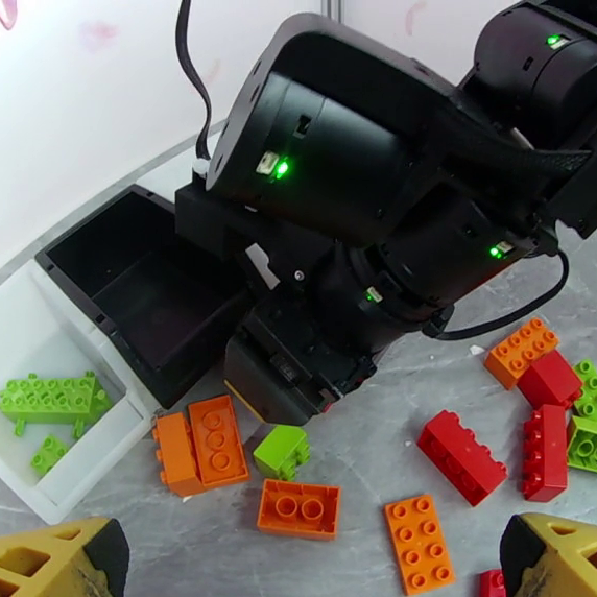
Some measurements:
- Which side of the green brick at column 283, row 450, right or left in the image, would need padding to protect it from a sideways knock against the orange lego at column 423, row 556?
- right
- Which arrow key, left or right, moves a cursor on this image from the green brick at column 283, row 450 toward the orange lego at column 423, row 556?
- right
